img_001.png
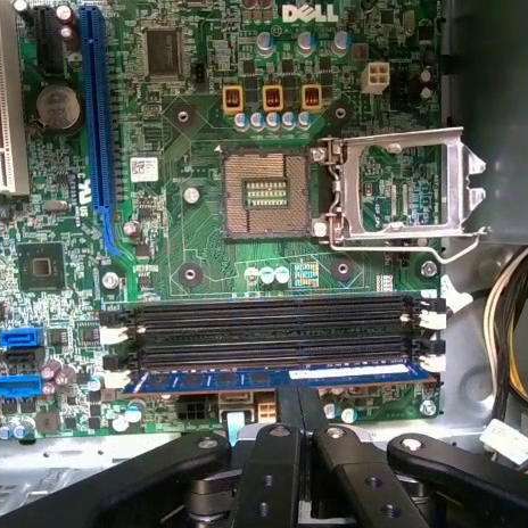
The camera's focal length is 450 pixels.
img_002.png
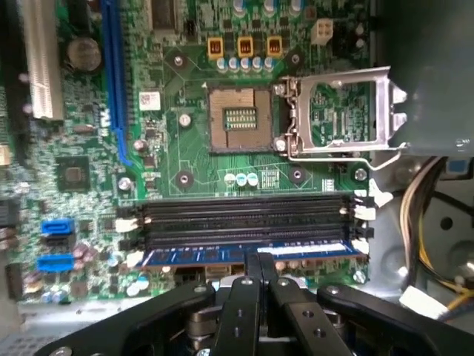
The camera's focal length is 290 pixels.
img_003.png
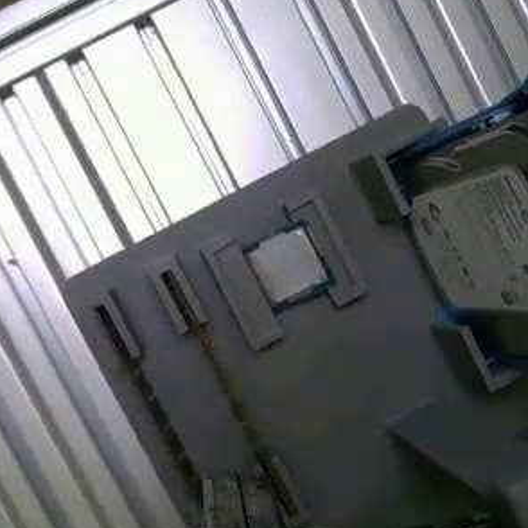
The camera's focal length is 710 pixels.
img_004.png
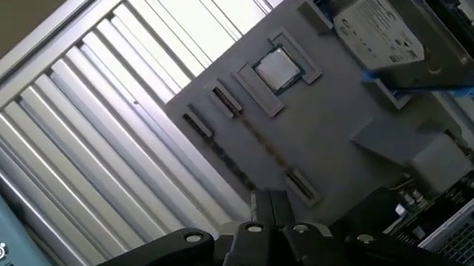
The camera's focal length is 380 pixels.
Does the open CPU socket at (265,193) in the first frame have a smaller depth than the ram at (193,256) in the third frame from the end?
No
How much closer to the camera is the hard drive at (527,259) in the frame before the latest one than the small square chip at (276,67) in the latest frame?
86 millimeters
